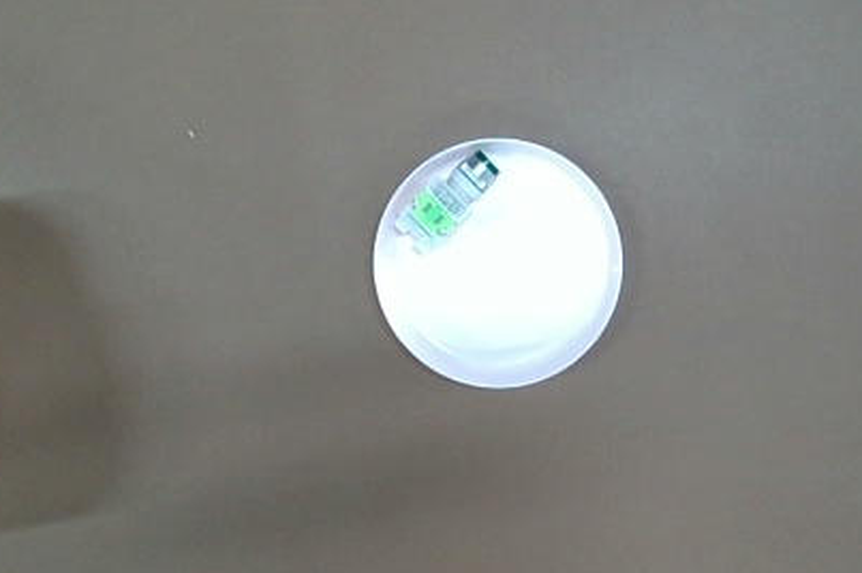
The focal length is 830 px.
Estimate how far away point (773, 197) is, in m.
0.61
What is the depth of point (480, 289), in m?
0.62
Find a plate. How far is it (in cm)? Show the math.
Location: (510, 302)
Edge pixels: (498, 140), (498, 388)
Size in the image = 388 − 140 = 248 px
True size ≈ 18.2 cm
Depth = focal length × true size ÷ size in the image = 830 × 18.2 ÷ 248 = 60.9 cm
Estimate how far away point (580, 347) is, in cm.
61.4
